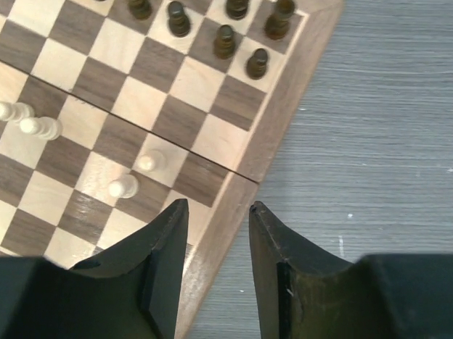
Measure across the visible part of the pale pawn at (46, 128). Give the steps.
True span ~ 2.7 cm
Opposite edges: (20, 123), (61, 131)
Apparent span = sqrt((61 - 20)**2 + (131 - 123)**2) = 42 px
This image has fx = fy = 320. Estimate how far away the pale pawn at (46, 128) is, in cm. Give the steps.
Distance = focal length * true span / apparent span = 320 * 2.7 / 42 = 20.6 cm
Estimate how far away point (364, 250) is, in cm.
24.6
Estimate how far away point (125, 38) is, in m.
0.21
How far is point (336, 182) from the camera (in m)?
0.24
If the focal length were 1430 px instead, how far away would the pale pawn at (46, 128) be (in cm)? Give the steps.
Distance = focal length * true span / apparent span = 1430 * 2.7 / 42 = 91.9 cm
